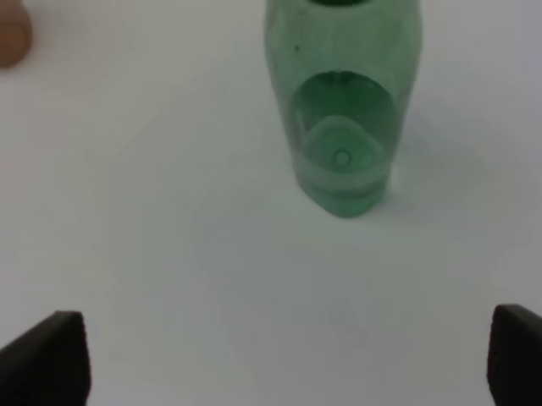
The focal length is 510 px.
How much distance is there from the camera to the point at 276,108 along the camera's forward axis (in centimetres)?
38.5

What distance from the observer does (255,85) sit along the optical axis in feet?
1.287

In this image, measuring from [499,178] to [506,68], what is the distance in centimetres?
9.1

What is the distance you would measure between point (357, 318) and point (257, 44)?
0.224 metres

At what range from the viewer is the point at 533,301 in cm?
32.9

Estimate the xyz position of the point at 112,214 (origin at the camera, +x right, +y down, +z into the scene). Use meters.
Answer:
(-0.111, 0.006, 0.363)

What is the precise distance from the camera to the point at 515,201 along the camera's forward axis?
1.157 feet

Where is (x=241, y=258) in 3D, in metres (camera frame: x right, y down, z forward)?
(-0.019, 0.036, 0.347)

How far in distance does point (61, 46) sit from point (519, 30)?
36.1 cm

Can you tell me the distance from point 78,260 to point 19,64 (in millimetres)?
173

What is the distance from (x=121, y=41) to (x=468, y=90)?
0.894 ft

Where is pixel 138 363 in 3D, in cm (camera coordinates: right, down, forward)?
(-8.3, 10.0, 32.8)

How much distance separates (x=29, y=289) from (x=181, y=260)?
10.4cm

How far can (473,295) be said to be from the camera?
0.332m

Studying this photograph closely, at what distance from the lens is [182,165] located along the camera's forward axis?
0.373m

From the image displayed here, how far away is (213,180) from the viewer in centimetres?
36.8

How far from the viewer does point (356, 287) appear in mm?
337

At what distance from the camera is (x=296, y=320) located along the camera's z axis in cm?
33.1
